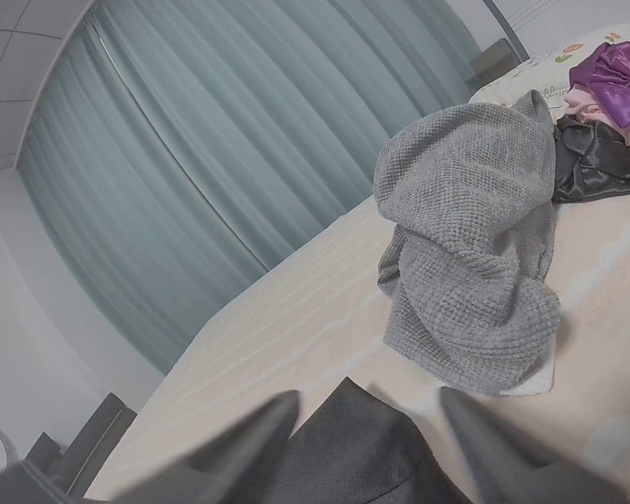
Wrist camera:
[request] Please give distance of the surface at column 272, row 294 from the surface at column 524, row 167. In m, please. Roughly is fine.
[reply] 0.62
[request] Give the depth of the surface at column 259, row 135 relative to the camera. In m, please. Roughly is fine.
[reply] 1.28
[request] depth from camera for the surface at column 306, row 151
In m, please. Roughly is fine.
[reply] 1.27
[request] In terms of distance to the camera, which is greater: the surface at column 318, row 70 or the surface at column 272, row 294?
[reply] surface at column 318, row 70
